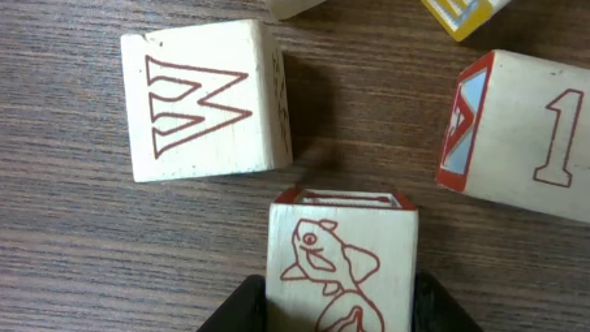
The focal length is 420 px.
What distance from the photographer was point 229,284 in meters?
0.120

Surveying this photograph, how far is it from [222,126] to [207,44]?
0.65 inches

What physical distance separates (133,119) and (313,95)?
0.046m

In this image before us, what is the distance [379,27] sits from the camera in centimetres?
11.0

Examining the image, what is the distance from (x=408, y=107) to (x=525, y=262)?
0.052m

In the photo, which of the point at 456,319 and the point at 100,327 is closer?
the point at 456,319

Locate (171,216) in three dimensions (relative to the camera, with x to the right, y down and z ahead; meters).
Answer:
(-0.033, 0.014, 0.121)

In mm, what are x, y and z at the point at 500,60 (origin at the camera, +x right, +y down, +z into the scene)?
(40, -20, 77)

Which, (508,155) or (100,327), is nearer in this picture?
(508,155)

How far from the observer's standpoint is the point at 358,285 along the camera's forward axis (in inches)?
3.27

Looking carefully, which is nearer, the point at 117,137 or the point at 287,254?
the point at 287,254

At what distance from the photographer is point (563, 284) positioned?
4.19 inches

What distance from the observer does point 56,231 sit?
126 millimetres

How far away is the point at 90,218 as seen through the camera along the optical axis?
124 millimetres

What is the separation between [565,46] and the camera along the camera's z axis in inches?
4.05

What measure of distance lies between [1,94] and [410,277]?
0.397ft

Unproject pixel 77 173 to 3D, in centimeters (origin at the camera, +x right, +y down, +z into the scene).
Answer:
(-6.0, 0.2, 12.4)

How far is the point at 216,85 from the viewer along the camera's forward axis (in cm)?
8.5

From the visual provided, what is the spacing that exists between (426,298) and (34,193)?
0.359 feet

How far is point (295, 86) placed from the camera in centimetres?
11.4

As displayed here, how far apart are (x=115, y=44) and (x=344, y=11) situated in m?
0.064
